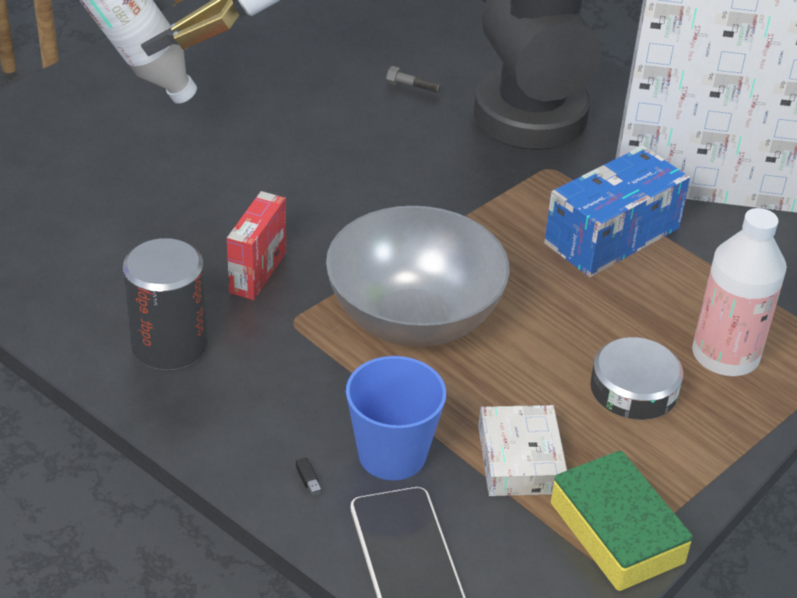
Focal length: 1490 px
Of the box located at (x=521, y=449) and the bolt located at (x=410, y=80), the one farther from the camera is the bolt.
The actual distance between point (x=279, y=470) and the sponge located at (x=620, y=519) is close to 1.0 ft.
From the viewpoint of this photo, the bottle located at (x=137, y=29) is 4.9 ft away.
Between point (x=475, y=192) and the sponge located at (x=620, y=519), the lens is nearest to the sponge located at (x=620, y=519).
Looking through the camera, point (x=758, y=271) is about 4.5 ft away.
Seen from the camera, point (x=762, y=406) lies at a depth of 4.7 ft.
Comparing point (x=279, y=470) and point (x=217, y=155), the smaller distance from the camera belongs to point (x=279, y=470).
